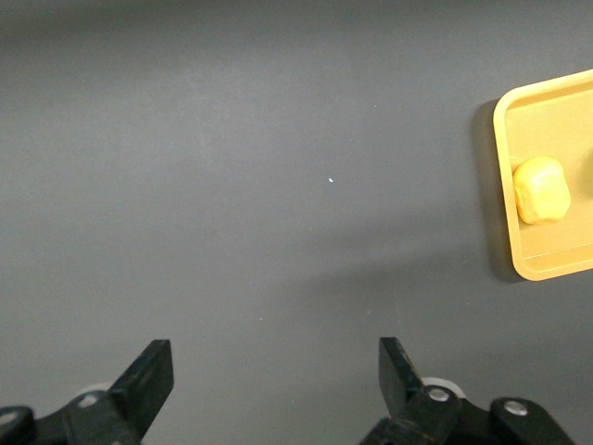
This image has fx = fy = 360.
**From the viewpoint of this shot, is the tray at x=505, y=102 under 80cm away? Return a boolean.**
True

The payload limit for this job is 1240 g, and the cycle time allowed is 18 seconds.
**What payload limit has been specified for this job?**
The specified payload limit is 1240 g.

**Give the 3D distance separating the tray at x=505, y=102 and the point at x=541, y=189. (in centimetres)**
12.0

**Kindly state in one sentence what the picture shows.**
The picture shows a robot gripper's black fingers over a grey surface, with a yellow tray holding a rounded yellow object at the right.

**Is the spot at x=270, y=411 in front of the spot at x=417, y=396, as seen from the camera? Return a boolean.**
False

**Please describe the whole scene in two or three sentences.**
A yellow tray rests on a plain grey surface at the right side of the view, with part of it outside the frame. A rounded yellow object lies inside the tray. Two black gripper fingers are visible along the bottom edge, and the surface between them and the tray is largely empty.

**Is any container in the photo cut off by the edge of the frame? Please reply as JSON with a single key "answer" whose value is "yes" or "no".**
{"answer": "yes"}

